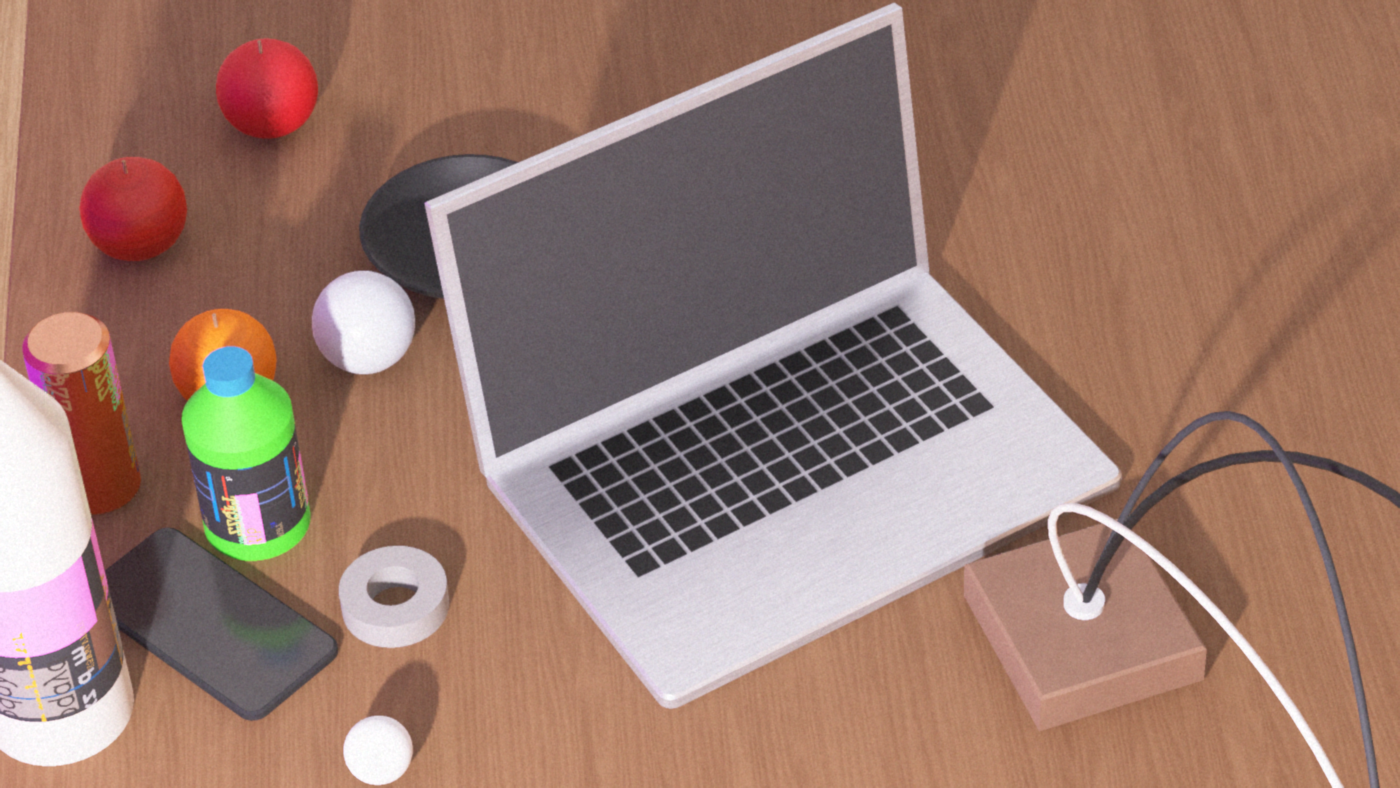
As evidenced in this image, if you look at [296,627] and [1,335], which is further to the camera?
[1,335]

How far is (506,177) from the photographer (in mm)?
2116

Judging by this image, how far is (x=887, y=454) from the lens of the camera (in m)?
2.22

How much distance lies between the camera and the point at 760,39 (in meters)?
2.53

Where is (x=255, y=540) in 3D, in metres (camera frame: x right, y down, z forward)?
(-0.274, 0.090, 2.181)

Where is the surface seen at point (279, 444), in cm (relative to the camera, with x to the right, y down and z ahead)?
(-25.5, 3.1, 213.9)

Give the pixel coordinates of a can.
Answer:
(88, 403)

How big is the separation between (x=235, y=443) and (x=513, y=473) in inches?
7.47

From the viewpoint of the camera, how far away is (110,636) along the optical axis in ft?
6.75

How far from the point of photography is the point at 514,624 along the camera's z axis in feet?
7.05

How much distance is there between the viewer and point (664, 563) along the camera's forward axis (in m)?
2.16

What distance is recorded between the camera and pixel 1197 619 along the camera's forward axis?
2129 millimetres

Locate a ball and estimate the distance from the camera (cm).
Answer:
(378, 750), 203.8 cm

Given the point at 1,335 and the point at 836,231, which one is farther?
the point at 1,335

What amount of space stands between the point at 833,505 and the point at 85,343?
46.9 centimetres

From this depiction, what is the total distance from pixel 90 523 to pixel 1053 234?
71.3cm

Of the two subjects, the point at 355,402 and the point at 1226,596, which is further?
the point at 355,402

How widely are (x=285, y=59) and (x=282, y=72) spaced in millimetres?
11

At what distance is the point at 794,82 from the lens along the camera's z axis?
7.204ft
